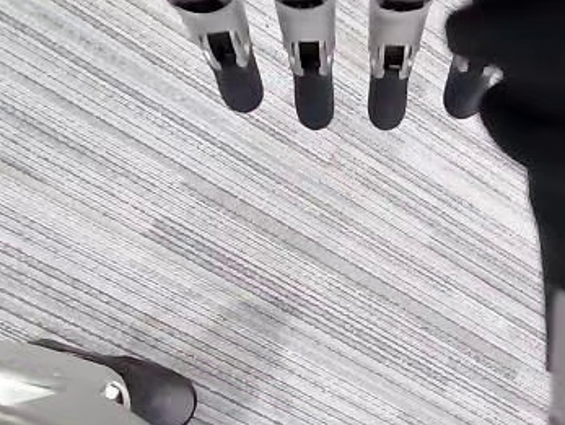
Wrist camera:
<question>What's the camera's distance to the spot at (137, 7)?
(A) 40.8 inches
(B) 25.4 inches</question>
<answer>B</answer>
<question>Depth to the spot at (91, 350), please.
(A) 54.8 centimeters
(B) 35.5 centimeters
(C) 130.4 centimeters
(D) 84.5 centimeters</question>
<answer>A</answer>
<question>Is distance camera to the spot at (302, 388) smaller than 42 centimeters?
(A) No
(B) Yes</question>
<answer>A</answer>
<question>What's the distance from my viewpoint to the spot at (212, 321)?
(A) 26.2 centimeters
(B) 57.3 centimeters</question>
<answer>B</answer>
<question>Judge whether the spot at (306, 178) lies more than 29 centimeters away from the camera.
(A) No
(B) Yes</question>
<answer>B</answer>
